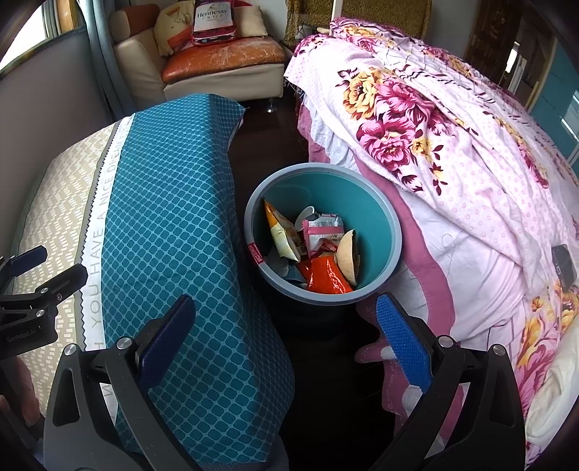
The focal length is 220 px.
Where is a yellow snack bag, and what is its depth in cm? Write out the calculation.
Pixel: (290, 247)
Edges: (267, 201), (297, 261)
Size in pixels = √((297 − 267)² + (261 − 201)²) = 67 px
Actual size ≈ 10.3 cm
Distance = focal length × actual size / size in pixels = 220 × 10.3 / 67 = 33.8 cm
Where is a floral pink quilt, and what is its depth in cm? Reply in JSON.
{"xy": [429, 125], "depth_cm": 26.4}
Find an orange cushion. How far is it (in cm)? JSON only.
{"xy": [194, 61], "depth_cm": 80.6}
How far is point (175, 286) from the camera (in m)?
0.209
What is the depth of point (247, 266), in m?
0.289
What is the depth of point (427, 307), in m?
0.290
